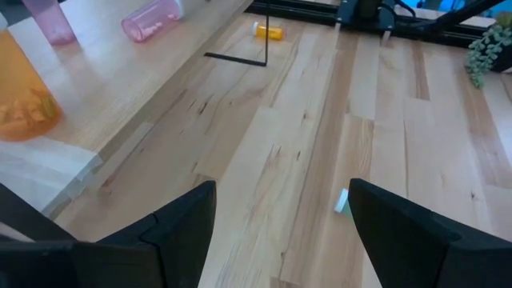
> How do I reposition the tool tip sideways and up or down so it's aimed at the pink bottle at x=62, y=34?
A) right: 0.19 meters; up: 0.07 meters B) left: 0.19 meters; up: 0.07 meters C) left: 0.19 meters; down: 0.07 meters D) right: 0.19 meters; down: 0.07 meters
B) left: 0.19 meters; up: 0.07 meters
> Tell me whether the jaws would still fall short of the pink bottle at x=62, y=34 once pushed 0.079 meters along their axis.
A) Yes B) No
A) Yes
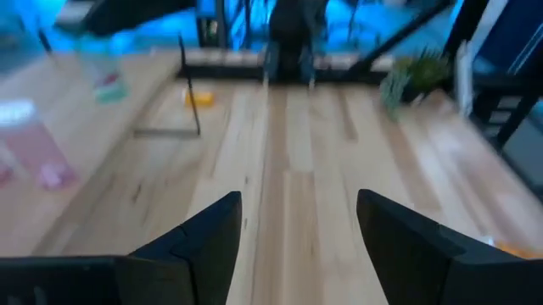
> How do I reposition the tool tip sideways and up or down so it's aimed at the pink bottle at x=25, y=135?
A) left: 0.17 meters; up: 0.01 meters B) right: 0.17 meters; up: 0.01 meters
A) left: 0.17 meters; up: 0.01 meters
> Tell me whether the jaws would still fall short of the pink bottle at x=25, y=135 once pushed 0.1 meters along their axis.
A) No B) Yes
A) No
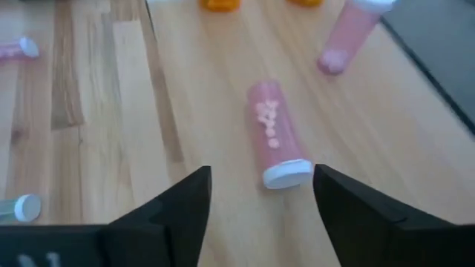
> How do I reposition the tool tip sideways and up or down so it's aimed at the pink white-capped bottle at x=20, y=49?
A) right: 0.32 meters; down: 0.05 meters B) right: 0.32 meters; up: 0.05 meters C) left: 0.32 meters; down: 0.05 meters D) left: 0.32 meters; up: 0.05 meters
D) left: 0.32 meters; up: 0.05 meters
> Tell me whether the jaws would still fall short of the pink white-capped bottle at x=20, y=49 once pushed 0.4 meters along their axis.
A) Yes B) No
B) No
